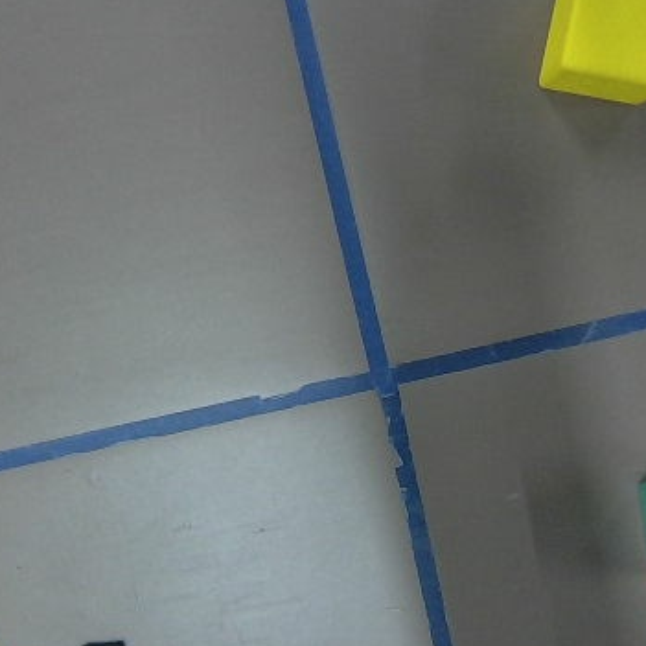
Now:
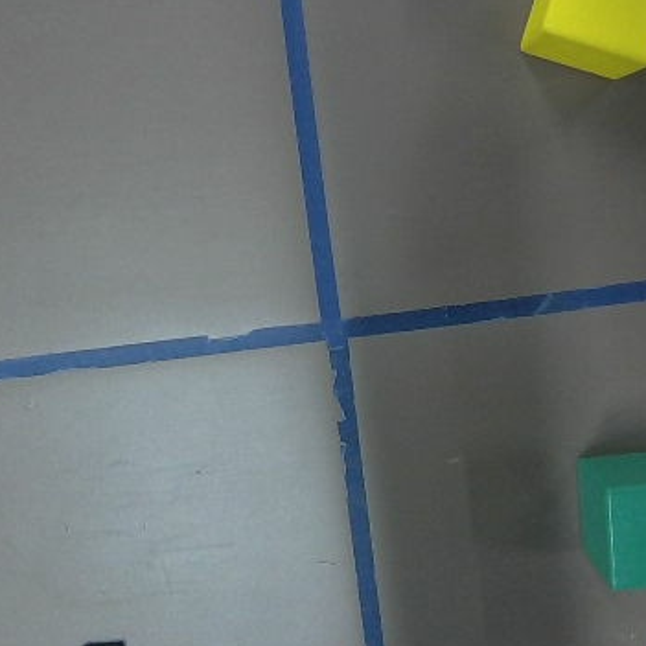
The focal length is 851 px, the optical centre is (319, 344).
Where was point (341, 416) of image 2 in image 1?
[398, 462]
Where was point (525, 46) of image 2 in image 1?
[544, 82]
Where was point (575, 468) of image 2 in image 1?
[637, 492]
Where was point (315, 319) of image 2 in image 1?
[363, 369]
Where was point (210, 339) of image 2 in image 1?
[262, 399]
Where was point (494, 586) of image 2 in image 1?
[567, 618]
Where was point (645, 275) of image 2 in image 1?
out of view
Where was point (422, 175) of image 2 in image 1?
[455, 218]
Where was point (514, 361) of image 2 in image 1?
[564, 392]
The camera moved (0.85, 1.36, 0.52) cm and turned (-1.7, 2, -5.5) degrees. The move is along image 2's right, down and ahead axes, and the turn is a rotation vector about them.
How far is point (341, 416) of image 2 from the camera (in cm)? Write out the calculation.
Match in image 1: (398, 462)
Lens distortion: small
Without the rotation = (398, 462) rotated by (1.7, -2, 5.5) degrees = (358, 442)
Parallax in y = 442 − 416 = 26 px
Pixels from centre = 442 − 344 = 98 px
Depth = (focal length × move down − pixels from centre × move ahead) ÷ parallax = (851 × 1.36 − 98 × 0.52) ÷ 26 = (1157.36 − 50.96) ÷ 26 = 1106.4 ÷ 26 = 42.6 cm
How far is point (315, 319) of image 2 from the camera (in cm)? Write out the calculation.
Match in image 1: (363, 369)
Lens distortion: small
Without the rotation = (363, 369) rotated by (1.7, -2, 5.5) degrees = (332, 346)
Parallax in y = 346 − 319 = 27 px
Pixels from centre = 346 − 344 = 2 px
Depth = (focal length × move down − pixels from centre × move ahead) ÷ parallax = (851 × 1.36 − 2 × 0.52) ÷ 27 = (1157.36 − 1.04) ÷ 27 = 1156.32 ÷ 27 = 42.8 cm
